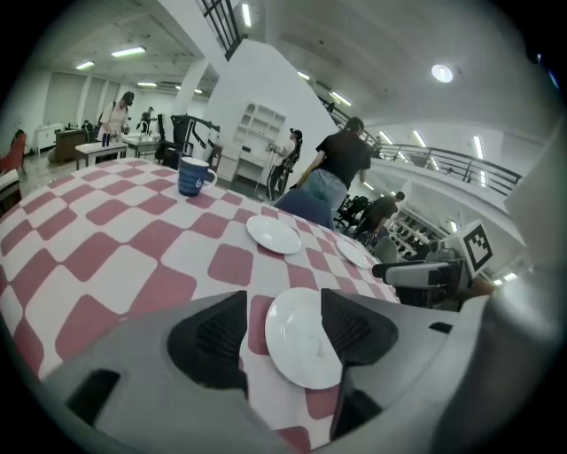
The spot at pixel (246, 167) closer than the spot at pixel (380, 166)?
Yes
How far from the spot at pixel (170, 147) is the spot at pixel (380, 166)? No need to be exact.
About 6.04 m apart.
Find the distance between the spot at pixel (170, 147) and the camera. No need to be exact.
About 1.35 m.
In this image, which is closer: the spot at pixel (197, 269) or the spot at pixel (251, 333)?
The spot at pixel (251, 333), I think.
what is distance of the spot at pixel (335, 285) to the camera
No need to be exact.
Looks like 0.29 m.
